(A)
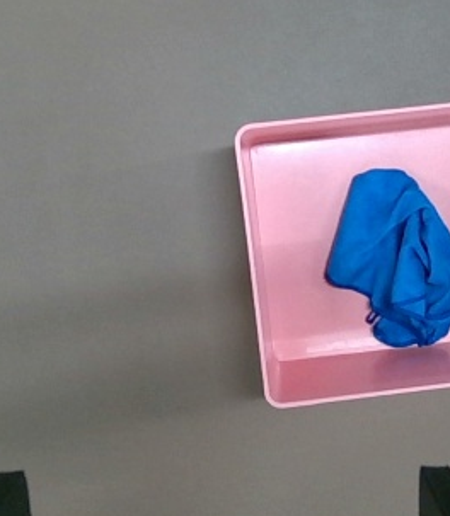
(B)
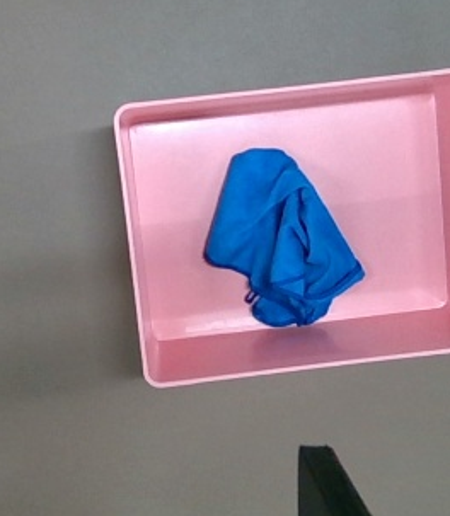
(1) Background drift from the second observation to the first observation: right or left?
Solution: right
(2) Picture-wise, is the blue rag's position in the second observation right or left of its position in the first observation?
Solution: left
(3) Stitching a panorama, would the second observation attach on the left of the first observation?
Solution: no
